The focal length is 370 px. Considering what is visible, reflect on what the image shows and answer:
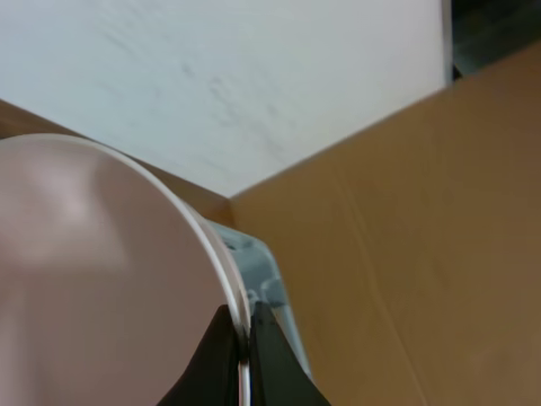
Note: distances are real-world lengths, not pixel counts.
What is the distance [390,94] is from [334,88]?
8.5 cm

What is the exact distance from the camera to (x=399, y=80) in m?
0.444

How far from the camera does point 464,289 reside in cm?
43.0

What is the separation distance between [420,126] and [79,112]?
0.402m

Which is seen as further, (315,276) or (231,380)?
(315,276)

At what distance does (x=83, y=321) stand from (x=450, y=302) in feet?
1.377

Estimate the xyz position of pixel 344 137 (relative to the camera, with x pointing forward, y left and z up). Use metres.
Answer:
(0.520, -0.101, 0.092)

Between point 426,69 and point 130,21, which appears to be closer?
point 130,21

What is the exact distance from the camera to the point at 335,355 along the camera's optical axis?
47.0 cm

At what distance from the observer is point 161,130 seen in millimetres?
390

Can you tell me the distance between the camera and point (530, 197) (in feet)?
1.384

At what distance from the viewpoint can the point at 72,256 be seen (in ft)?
0.369

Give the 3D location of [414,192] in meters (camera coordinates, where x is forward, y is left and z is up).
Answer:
(0.472, -0.177, 0.013)

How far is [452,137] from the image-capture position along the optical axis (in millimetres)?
467

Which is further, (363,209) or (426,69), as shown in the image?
(363,209)

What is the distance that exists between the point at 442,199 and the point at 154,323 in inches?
16.69

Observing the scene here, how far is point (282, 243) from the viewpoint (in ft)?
1.753
